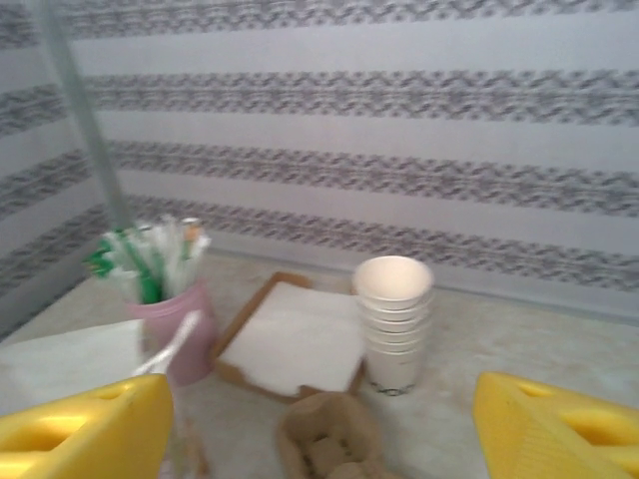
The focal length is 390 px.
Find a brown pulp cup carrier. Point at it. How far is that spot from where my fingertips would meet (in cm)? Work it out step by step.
Where the fingertips would meet: pixel (322, 391), depth ≈ 9.3 cm
Brown pulp cup carrier: pixel (329, 439), depth ≈ 46.2 cm
Forward = object depth - fingertip depth = 46.2 - 9.3 = 36.9 cm
Right of the fingertips ≈ 1.2 cm
Down from the fingertips ≈ 19.7 cm
Straight-line distance = sqrt(forward^2 + right^2 + down^2) = sqrt(36.9^2 + 1.2^2 + 19.7^2) = 41.8 cm
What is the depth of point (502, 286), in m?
0.707
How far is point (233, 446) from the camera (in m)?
0.496
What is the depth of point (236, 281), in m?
0.788
